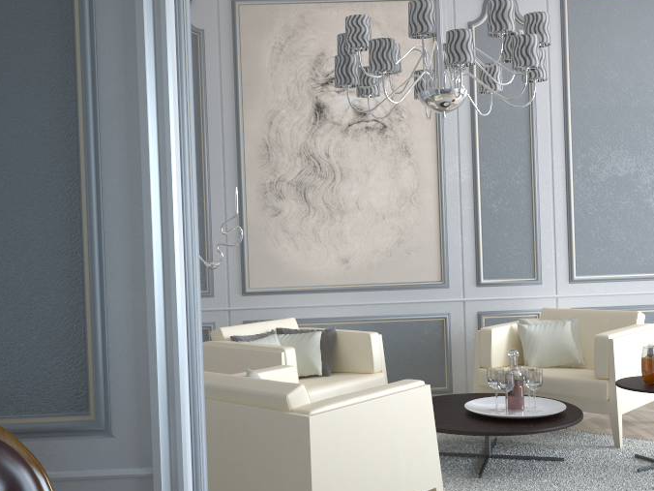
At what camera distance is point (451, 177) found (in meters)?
5.38

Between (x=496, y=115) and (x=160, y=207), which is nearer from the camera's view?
(x=160, y=207)

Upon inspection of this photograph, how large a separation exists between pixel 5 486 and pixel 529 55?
9.34 ft

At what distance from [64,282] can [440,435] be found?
3.28m

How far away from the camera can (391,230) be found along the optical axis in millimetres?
5367

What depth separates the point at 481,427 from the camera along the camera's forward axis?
12.4 feet

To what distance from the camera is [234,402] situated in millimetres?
2975

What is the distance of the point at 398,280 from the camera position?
5372 mm

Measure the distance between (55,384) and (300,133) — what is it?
3795 millimetres

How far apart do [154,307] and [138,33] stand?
54cm

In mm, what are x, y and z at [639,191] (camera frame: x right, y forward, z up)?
(1973, 5444, 342)

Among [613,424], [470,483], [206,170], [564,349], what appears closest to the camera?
[470,483]

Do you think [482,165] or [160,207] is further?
[482,165]

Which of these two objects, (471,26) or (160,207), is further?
(471,26)

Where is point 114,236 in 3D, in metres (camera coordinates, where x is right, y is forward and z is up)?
(-0.42, 1.68, 0.02)

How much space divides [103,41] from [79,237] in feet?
1.27

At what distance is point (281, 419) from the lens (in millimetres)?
2793

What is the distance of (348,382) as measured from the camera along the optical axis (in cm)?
451

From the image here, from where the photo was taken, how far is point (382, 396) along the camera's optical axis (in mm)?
3001

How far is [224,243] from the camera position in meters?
4.81

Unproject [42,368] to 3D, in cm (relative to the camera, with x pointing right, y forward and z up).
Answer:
(-56, 167, -24)

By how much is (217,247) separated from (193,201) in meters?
2.90

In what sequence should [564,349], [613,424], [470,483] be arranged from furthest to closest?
[564,349]
[613,424]
[470,483]
